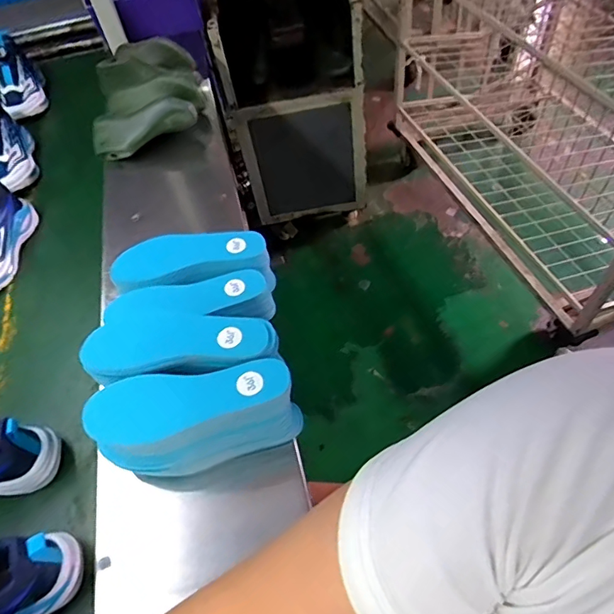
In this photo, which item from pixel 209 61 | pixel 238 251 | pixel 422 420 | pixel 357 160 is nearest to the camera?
pixel 238 251

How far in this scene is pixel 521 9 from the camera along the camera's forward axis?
4.094 ft

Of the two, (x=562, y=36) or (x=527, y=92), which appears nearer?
(x=562, y=36)

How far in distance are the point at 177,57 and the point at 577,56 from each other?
920mm

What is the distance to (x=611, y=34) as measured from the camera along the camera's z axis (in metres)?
1.075

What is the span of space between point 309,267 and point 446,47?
2.676 feet

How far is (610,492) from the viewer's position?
0.532ft

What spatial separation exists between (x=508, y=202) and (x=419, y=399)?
629 mm

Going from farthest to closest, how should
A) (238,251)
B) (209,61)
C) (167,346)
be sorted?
(209,61), (238,251), (167,346)

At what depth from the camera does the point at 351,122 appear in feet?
4.272

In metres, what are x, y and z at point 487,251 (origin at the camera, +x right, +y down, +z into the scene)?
(0.579, -0.179, 1.505)

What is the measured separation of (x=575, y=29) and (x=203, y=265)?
45.92 inches

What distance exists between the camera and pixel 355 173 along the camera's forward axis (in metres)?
1.456

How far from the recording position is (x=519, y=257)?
1.280 metres

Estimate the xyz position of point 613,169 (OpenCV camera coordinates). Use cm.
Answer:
(74.0, -33.2, 113.2)

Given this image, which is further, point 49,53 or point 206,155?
point 49,53

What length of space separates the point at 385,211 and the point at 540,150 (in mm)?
552

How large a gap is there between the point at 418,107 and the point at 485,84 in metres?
0.236

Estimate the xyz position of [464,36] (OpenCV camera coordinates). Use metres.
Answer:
(0.533, -0.913, 1.585)

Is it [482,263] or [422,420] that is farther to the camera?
[482,263]

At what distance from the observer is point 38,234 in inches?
33.85

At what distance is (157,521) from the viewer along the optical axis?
120.1cm

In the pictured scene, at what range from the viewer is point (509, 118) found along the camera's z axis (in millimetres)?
1346
